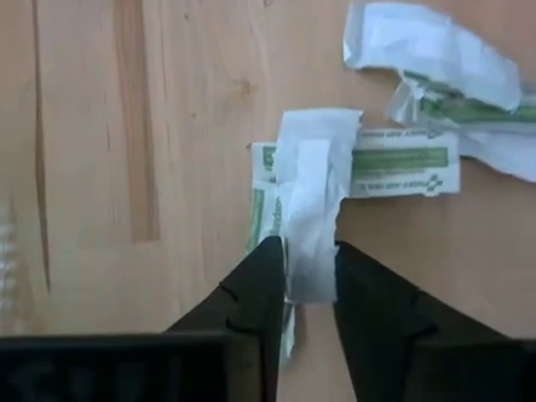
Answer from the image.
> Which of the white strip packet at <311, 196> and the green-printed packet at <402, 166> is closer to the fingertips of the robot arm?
the white strip packet
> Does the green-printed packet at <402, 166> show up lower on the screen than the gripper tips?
no
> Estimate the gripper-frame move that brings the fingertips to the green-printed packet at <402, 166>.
1.1 inches to the right / 0.9 inches up / 0.5 inches forward
